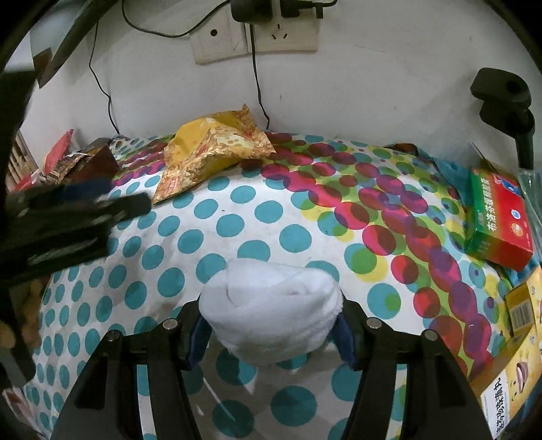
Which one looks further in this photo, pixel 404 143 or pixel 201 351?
pixel 404 143

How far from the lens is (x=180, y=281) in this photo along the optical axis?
140 millimetres

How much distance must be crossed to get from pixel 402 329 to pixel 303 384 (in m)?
0.068

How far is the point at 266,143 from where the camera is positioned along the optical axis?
0.650ft

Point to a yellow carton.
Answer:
[508, 372]

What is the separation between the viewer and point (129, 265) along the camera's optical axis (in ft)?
0.506

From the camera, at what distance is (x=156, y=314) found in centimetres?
12.4

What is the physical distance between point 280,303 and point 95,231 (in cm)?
9.4

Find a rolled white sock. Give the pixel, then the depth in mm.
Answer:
[269,311], 72 mm

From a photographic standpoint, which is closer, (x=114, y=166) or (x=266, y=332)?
(x=266, y=332)

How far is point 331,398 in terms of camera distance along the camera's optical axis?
0.081m

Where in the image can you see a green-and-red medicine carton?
[498,223]

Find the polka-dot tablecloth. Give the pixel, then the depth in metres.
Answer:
(237, 217), 0.174 metres

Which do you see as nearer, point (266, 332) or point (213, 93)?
point (266, 332)

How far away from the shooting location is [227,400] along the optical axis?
0.086 m

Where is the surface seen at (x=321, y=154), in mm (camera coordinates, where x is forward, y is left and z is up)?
(220, -58, 85)

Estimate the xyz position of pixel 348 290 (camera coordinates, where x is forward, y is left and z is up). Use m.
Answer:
(0.122, -0.050, -0.038)

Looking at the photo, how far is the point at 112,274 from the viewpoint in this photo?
0.150m

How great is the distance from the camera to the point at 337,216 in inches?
6.35

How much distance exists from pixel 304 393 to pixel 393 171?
220 mm

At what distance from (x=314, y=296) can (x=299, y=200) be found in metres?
0.113
